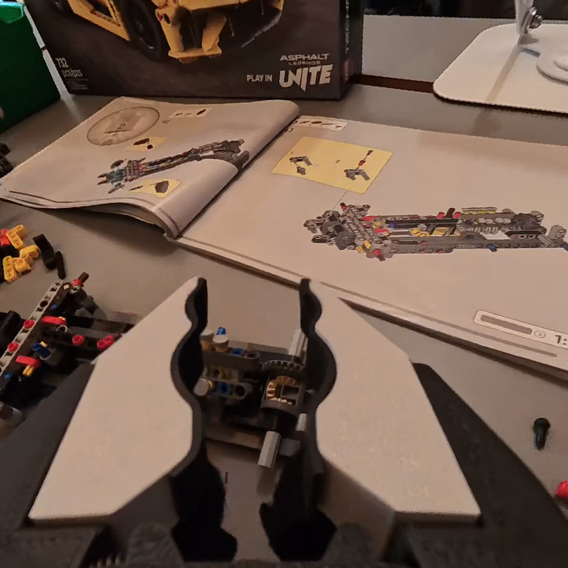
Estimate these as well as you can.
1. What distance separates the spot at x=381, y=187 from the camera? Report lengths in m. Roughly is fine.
~0.31 m
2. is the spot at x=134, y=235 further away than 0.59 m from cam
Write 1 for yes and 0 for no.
0
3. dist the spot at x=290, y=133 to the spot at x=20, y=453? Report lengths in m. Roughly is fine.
~0.36 m
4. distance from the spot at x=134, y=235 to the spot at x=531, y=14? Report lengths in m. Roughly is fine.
~0.41 m
